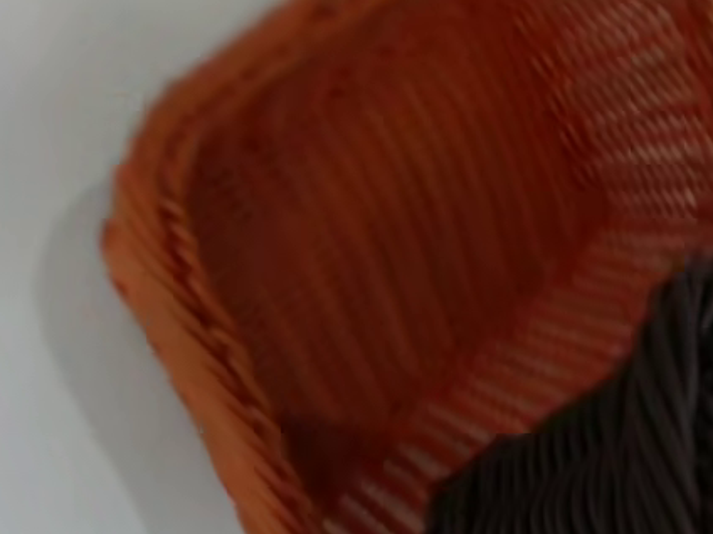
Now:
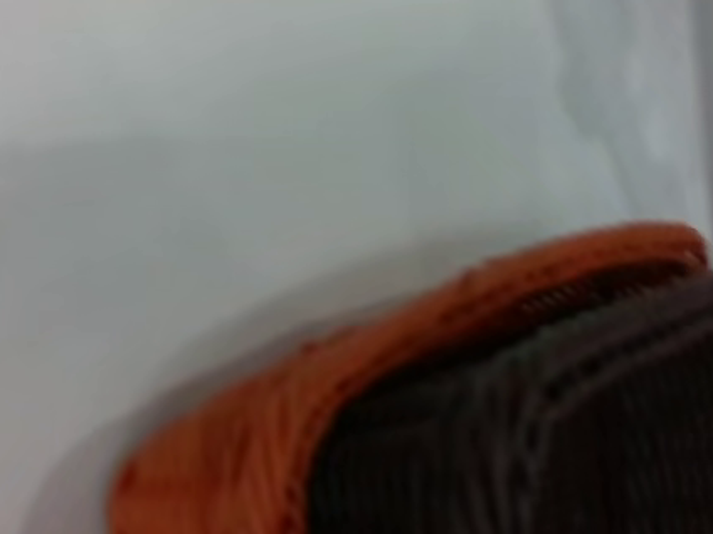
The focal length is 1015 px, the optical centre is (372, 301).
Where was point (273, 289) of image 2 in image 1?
[210, 46]
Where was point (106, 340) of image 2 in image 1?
[37, 132]
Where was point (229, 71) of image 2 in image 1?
out of view
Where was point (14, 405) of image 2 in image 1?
out of view
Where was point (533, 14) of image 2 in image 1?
out of view
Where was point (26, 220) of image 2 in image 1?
out of view
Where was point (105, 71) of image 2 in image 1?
out of view
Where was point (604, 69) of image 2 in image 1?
out of view
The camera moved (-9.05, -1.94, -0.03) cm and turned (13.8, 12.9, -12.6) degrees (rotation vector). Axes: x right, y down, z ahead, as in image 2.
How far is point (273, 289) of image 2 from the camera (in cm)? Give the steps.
In image 1: (210, 46)
Lens distortion: small
Without the rotation = (210, 46) rotated by (-13.8, -12.9, 12.6) degrees = (10, 232)
Disparity in x = 10 - 273 = -263 px
Pixels from centre = 10 - 372 = -362 px
Depth = (focal length · move right - pixels from centre · move ahead) / disparity = (1015 · (-9.05) - (-362) · (-0.03)) / (-263) = (-9185.75 - 10.86) / (-263) = -9196.61 / (-263) = 35.0 cm
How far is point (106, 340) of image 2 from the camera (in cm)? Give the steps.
In image 1: (37, 132)
Lens distortion: small
Without the rotation = (37, 132) rotated by (-13.8, -12.9, 12.6) degrees = (-207, 271)
Disparity in x = -207 - 106 = -313 px
Pixels from centre = -207 - 372 = -579 px
Depth = (focal length · move right - pixels from centre · move ahead) / disparity = (1015 · (-9.05) - (-579) · (-0.03)) / (-313) = (-9185.75 - 17.37) / (-313) = -9203.12 / (-313) = 29.4 cm
